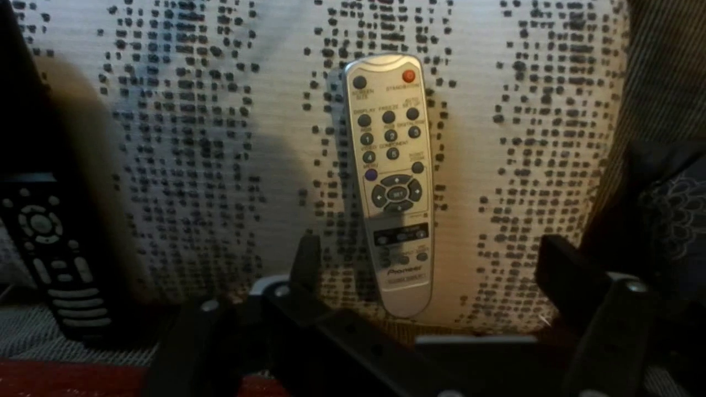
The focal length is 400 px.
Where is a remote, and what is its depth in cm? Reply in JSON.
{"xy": [388, 124], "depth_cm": 24.3}
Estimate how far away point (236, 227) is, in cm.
26.8
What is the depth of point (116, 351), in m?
0.30
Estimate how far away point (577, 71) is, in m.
0.26
